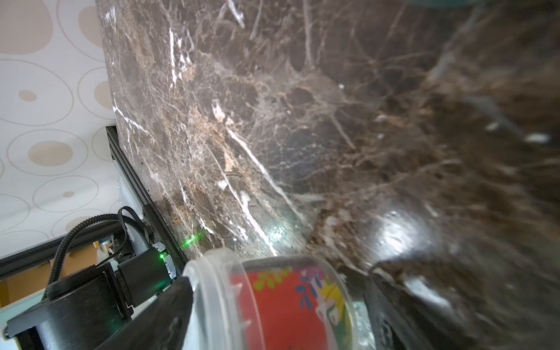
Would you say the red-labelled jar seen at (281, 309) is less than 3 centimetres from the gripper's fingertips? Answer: yes
